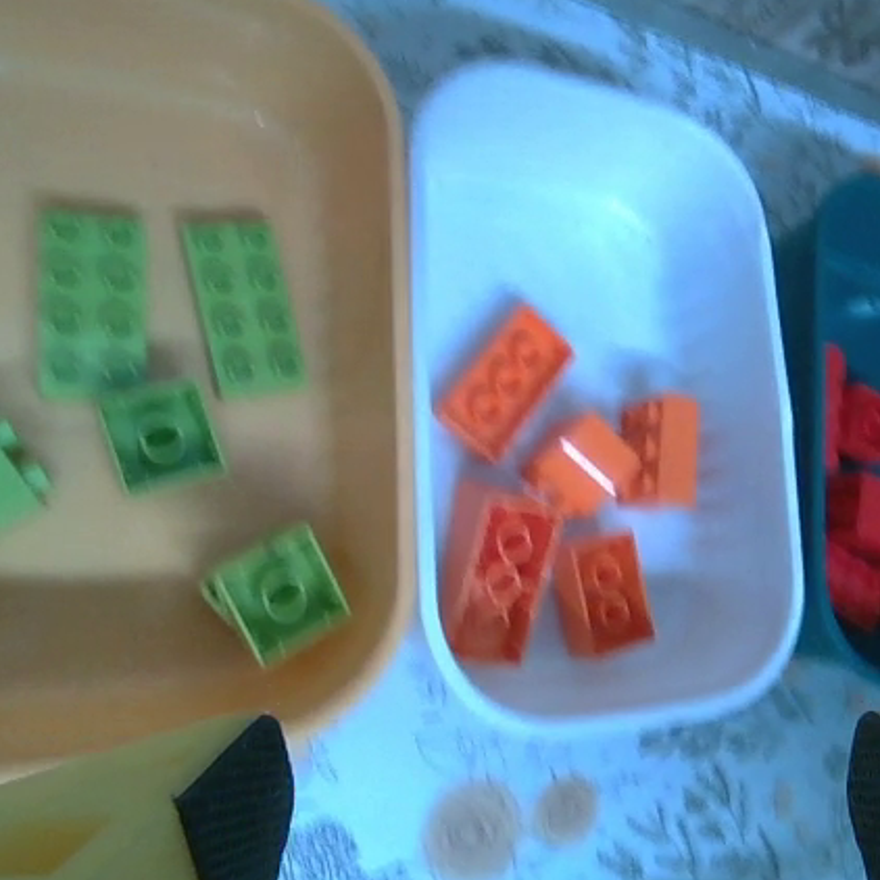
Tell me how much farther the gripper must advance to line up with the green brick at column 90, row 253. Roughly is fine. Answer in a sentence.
The approach-axis offset between the TCP and the green brick at column 90, row 253 is 20 centimeters.

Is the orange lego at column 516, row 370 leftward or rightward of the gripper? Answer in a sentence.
Horizontally, the orange lego at column 516, row 370 is offset from the gripper to the left.

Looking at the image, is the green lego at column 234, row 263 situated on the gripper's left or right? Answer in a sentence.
To bring the tool in line with the green lego at column 234, row 263, nudge it left.

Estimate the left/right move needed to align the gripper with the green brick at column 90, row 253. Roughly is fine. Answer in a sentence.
The lateral shift required before the jaws line up with the green brick at column 90, row 253 is 16 centimeters to the left.

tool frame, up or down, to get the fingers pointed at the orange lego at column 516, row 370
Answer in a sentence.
For pointing at the orange lego at column 516, row 370, the required vertical shift in the gripper's own frame is down.

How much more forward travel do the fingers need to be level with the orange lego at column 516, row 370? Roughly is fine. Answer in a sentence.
Moving straight along its axis, the tool tip reaches the level of the orange lego at column 516, row 370 after 25 centimeters.

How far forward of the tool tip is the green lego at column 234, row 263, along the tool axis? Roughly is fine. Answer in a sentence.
The remaining forward travel before the fingers are even with the green lego at column 234, row 263 is 22 centimeters.

